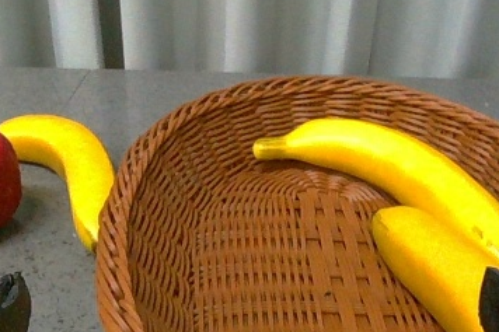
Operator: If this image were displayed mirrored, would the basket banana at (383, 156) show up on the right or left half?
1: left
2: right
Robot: 1
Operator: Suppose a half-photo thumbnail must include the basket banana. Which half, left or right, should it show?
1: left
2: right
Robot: 2
